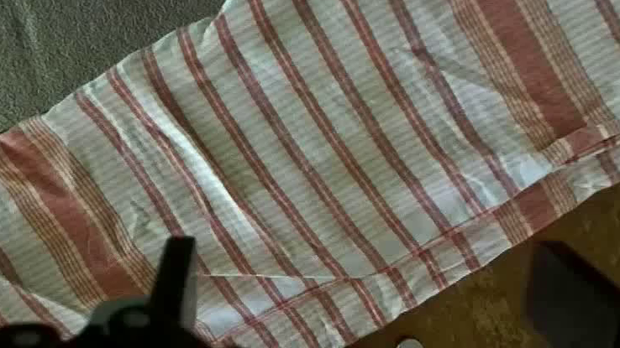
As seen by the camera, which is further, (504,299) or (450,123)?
(504,299)

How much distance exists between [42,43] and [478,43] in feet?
3.40

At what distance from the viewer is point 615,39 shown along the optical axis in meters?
0.47

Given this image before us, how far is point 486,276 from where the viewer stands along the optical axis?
0.51 meters

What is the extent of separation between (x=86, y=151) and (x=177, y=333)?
14.56 inches

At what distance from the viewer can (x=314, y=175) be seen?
465 millimetres

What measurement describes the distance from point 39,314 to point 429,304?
308mm

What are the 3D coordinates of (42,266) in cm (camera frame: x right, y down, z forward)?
(-20.4, 7.0, 44.9)

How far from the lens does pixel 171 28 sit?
1252mm

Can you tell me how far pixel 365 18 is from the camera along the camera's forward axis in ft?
1.47

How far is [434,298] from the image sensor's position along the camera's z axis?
1.667ft

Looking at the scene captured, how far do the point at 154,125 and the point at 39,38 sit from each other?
93.2cm

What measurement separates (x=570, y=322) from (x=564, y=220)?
386mm

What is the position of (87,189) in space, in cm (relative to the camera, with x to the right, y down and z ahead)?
(-16.7, 1.2, 45.0)

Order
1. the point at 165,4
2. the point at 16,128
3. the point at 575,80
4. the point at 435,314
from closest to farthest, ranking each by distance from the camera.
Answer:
the point at 16,128, the point at 575,80, the point at 435,314, the point at 165,4

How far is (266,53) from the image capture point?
0.45 m

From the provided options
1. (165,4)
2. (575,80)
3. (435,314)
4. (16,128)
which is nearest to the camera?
(16,128)

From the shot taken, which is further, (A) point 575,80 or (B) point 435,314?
(B) point 435,314

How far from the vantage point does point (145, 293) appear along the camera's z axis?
0.46 metres

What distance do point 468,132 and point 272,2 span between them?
0.569 ft

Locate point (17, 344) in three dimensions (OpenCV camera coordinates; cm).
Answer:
(-4.9, 2.9, 9.8)

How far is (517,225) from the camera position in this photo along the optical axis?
19.59 inches

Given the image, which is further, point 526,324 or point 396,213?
point 526,324
